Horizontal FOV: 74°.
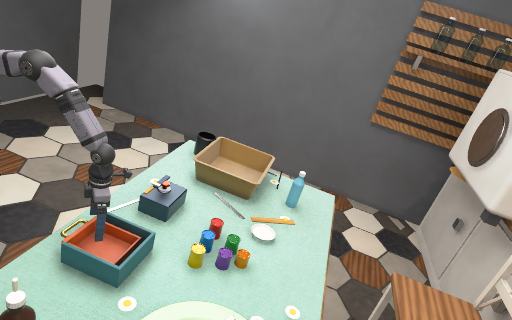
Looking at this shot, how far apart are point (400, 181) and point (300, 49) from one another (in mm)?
1697

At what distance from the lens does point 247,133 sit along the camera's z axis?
3.789m

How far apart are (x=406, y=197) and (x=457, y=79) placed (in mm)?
1252

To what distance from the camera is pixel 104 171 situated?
1049mm

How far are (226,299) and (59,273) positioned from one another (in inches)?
20.55

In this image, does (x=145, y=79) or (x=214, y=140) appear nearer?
(x=214, y=140)

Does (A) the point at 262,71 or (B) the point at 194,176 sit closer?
(B) the point at 194,176

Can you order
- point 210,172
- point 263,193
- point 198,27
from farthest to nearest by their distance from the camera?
point 198,27 > point 263,193 > point 210,172

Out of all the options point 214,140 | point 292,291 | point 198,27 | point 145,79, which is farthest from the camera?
point 145,79

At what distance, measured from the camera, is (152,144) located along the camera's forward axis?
11.760 ft

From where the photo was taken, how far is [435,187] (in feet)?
11.328

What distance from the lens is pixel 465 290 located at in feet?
7.410

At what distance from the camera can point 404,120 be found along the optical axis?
330.3 cm

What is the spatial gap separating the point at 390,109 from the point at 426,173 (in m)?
0.775

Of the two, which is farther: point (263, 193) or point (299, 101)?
point (299, 101)

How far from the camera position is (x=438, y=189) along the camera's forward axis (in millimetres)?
3452

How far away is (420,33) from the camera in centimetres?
300.9

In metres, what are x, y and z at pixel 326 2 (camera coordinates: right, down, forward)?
(0.648, -1.447, 3.118)

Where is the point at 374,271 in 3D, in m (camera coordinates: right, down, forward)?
(0.953, 0.897, 2.731)

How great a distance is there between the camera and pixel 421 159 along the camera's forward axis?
3391 millimetres

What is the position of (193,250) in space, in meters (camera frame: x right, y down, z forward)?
(-0.218, 0.316, 1.185)

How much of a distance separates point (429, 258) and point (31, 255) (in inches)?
116.95

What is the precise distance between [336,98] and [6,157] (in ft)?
9.648
